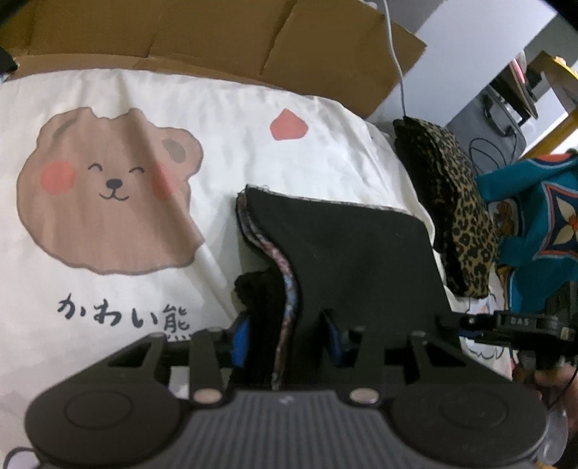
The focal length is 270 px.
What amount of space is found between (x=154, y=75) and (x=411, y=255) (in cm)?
41.2

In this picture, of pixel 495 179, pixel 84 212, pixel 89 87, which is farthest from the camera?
pixel 495 179

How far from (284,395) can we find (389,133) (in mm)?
561

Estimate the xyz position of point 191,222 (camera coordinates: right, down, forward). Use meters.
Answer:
(-0.079, -0.025, 0.207)

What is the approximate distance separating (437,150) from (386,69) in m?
0.180

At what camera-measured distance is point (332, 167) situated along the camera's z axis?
0.338 m

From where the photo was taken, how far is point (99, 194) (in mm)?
181

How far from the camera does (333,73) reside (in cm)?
39.0

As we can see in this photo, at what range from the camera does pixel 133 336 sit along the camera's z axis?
0.153 metres

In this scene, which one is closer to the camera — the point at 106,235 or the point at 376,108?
the point at 106,235

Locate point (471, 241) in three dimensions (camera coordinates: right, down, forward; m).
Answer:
(0.295, -0.019, 0.349)

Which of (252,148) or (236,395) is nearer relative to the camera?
(236,395)

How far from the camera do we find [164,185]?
0.694 ft

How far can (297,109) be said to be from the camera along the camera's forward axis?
1.208 feet

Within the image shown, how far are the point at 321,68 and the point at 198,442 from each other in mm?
507

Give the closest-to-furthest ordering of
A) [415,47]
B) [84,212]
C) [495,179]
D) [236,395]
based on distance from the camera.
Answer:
[236,395] → [84,212] → [415,47] → [495,179]

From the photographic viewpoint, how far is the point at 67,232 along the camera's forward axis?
6.16 inches

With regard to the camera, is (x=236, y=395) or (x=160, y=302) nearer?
(x=236, y=395)

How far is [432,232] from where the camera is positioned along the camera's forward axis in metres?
0.346

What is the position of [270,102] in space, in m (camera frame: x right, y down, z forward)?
(-0.026, -0.224, 0.348)

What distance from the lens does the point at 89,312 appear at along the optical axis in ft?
0.473

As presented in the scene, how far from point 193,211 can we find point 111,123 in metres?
0.150

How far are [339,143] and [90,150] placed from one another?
333mm
